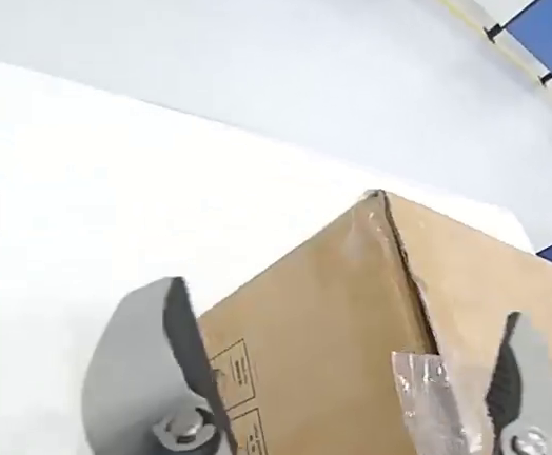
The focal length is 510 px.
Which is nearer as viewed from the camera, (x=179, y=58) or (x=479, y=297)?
(x=479, y=297)

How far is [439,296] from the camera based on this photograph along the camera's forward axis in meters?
0.207

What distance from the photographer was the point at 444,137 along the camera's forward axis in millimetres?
2723

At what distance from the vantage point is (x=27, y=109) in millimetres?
333

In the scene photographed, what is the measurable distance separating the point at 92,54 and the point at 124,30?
0.536ft

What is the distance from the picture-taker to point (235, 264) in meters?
0.377

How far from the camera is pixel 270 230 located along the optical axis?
421mm

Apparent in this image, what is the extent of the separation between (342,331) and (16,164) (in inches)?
8.20

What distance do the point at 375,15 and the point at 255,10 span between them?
1105mm

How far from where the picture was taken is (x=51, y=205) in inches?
12.16

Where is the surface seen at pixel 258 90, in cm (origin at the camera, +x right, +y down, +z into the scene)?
(-5.0, -43.8, 176.5)

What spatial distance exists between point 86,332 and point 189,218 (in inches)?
4.62

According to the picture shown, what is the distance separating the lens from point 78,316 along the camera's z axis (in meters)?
0.282

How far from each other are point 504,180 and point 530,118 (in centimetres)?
165.9

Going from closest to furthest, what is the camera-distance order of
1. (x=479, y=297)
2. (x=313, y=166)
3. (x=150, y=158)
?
(x=479, y=297)
(x=150, y=158)
(x=313, y=166)

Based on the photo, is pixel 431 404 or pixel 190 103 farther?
pixel 190 103

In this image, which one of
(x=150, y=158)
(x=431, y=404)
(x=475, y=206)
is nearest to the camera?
(x=431, y=404)

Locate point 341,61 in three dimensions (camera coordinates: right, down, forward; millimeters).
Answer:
(287, -704, 2294)

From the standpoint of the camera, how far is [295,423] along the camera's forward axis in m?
0.228

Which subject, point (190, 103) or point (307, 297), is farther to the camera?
point (190, 103)

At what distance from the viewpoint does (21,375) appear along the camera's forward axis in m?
0.248

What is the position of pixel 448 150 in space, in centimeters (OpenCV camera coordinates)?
(90.9, -41.7, 268.1)

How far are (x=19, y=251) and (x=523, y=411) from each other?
26.4 cm
